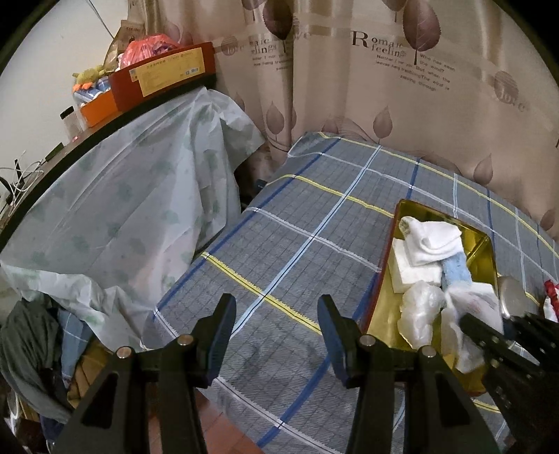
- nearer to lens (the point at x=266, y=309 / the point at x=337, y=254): The point at x=266, y=309
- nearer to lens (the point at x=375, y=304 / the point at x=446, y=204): The point at x=375, y=304
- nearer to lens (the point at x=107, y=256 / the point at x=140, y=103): The point at x=140, y=103
